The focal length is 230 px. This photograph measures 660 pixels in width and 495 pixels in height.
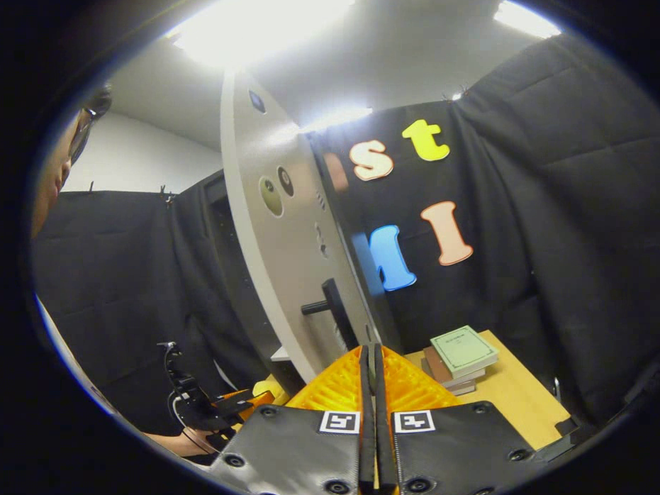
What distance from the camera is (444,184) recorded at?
2.877 ft

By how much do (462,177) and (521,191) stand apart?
284 millimetres

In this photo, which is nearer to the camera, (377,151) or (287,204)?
(287,204)

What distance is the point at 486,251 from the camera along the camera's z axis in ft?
2.58

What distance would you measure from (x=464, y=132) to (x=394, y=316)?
104.9 cm

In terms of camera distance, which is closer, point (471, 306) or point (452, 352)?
point (452, 352)

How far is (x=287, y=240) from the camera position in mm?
210

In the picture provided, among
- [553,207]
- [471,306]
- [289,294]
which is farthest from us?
[471,306]

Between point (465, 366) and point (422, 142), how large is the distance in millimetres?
1066

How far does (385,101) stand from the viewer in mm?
1001

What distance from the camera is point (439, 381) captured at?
526 millimetres

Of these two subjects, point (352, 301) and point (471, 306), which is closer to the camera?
point (352, 301)

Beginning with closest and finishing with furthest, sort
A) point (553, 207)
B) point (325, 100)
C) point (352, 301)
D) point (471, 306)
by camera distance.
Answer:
point (352, 301)
point (553, 207)
point (471, 306)
point (325, 100)

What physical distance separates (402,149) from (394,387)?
1082mm

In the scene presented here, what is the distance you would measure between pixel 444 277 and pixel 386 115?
3.152 feet

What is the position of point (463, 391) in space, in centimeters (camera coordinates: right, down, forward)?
(39.0, 51.2, 47.9)

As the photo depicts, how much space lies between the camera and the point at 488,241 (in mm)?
779

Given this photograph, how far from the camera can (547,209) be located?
549 millimetres

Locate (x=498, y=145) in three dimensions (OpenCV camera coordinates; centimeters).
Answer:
(70.9, -53.3, 70.0)

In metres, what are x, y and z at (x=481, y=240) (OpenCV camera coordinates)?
(0.634, -0.041, 0.802)

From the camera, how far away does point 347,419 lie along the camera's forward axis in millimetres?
58

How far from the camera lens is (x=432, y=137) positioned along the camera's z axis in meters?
0.90

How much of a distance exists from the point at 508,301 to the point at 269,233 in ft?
3.34
